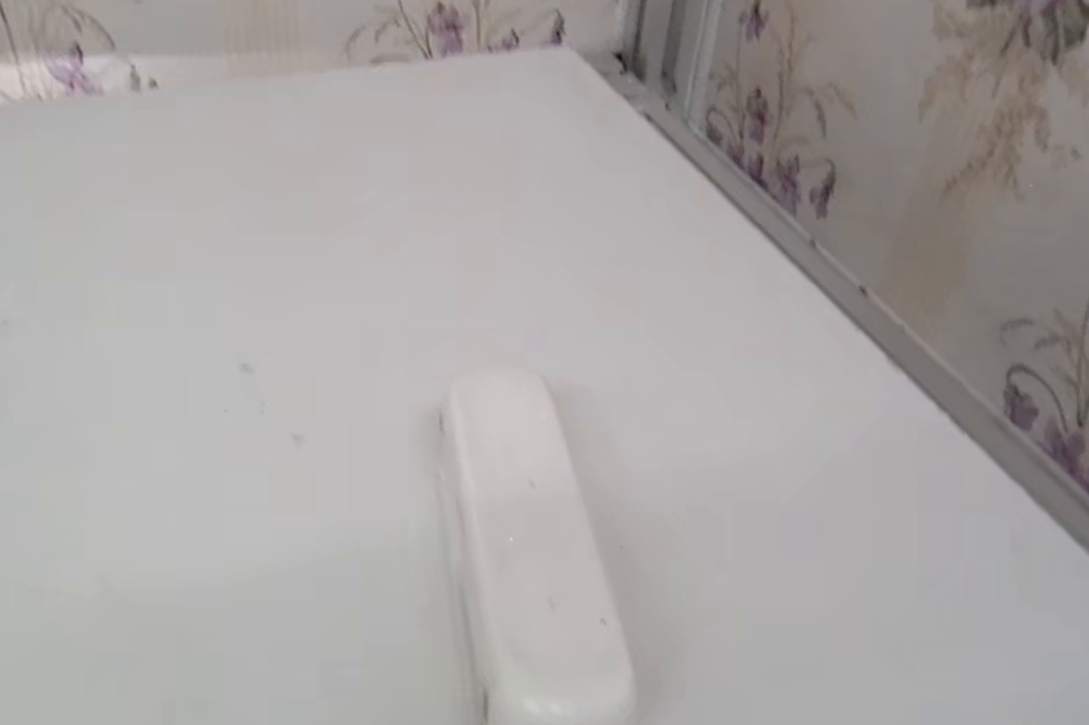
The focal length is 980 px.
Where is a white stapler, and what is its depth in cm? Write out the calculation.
Position in the image: (532, 566)
Edge pixels: (462, 609), (613, 589)
Apparent span = √((613 − 462)² + (609 − 589)²) = 152 px
Actual span ≈ 3.0 cm
Distance from the camera = focal length × actual span / apparent span = 980 × 3.0 / 152 = 19.3 cm
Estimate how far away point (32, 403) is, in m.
0.290
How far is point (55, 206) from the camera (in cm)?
38.5
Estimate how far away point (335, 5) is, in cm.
47.7
